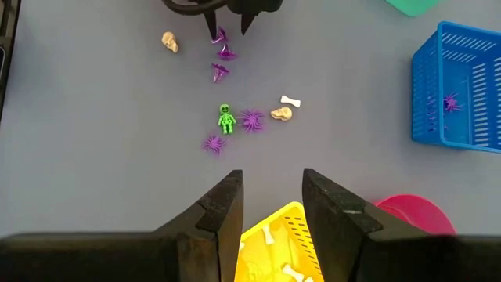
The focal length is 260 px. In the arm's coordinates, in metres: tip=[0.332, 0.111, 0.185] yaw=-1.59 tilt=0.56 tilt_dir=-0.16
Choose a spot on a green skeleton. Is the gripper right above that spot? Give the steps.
Green skeleton: at (227, 121)
Going straight down, the gripper lands at: (246, 188)
Gap right in the picture ≈ -0.023 m
Gap up in the picture ≈ 0.076 m
Picture right, in the arm's axes = (cos(yaw), sin(yaw)) = (cos(-1.59), sin(-1.59)) = (-0.019, -1.000)
Picture up, in the arm's axes = (-sin(yaw), cos(yaw)) = (1.000, -0.019)
Move = gap right × picture right + gap up × picture up = -0.023 × (-0.019, -1.000) + 0.076 × (1.000, -0.019) = (0.076, 0.022) m
New position = tip + move = (0.332, 0.111) + (0.076, 0.022) = (0.408, 0.133) m
Distance to move = √(0.076² + 0.022²) = 0.079 m
Lined up (within 0.02 m)? 0.079 ≥ 0.02, so no
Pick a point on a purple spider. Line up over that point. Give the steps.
Purple spider: at (251, 117)
Going straight down, the gripper lands at: (246, 188)
Gap right in the picture ≈ 0.005 m
Gap up in the picture ≈ 0.083 m
Picture right, in the arm's axes = (cos(yaw), sin(yaw)) = (cos(-1.59), sin(-1.59)) = (-0.019, -1.000)
Picture up, in the arm's axes = (-sin(yaw), cos(yaw)) = (1.000, -0.019)
Move = gap right × picture right + gap up × picture up = 0.005 × (-0.019, -1.000) + 0.083 × (1.000, -0.019) = (0.083, -0.007) m
New position = tip + move = (0.332, 0.111) + (0.083, -0.007) = (0.415, 0.104) m
Distance to move = √(0.083² + (-0.007)²) = 0.083 m
Lined up before the move (within 0.02 m)? 0.083 ≥ 0.02, so no
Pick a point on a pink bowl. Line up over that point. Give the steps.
Pink bowl: at (411, 207)
Going straight down, the gripper lands at: (246, 188)
Gap right in the picture ≈ 0.194 m
Gap up in the picture ≈ -0.021 m
Picture right, in the arm's axes = (cos(yaw), sin(yaw)) = (cos(-1.59), sin(-1.59)) = (-0.019, -1.000)
Picture up, in the arm's axes = (-sin(yaw), cos(yaw)) = (1.000, -0.019)
Move = gap right × picture right + gap up × picture up = 0.194 × (-0.019, -1.000) + (-0.021) × (1.000, -0.019) = (-0.025, -0.194) m
New position = tip + move = (0.332, 0.111) + (-0.025, -0.194) = (0.307, -0.083) m
Distance to move = √((-0.025)² + (-0.194)²) = 0.196 m
Lined up before the move (within 0.02 m)? 0.196 ≥ 0.02, so no
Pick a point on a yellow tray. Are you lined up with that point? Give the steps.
Yellow tray: at (263, 258)
Going straight down, the gripper lands at: (246, 188)
Gap right in the picture ≈ 0.020 m
Gap up in the picture ≈ -0.077 m
Picture right, in the arm's axes = (cos(yaw), sin(yaw)) = (cos(-1.59), sin(-1.59)) = (-0.019, -1.000)
Picture up, in the arm's axes = (-sin(yaw), cos(yaw)) = (1.000, -0.019)
Move = gap right × picture right + gap up × picture up = 0.020 × (-0.019, -1.000) + (-0.077) × (1.000, -0.019) = (-0.077, -0.019) m
New position = tip + move = (0.332, 0.111) + (-0.077, -0.019) = (0.255, 0.092) m
Distance to move = √((-0.077)² + (-0.019)²) = 0.079 m
Lined up (within 0.02 m)? 0.079 ≥ 0.02, so no
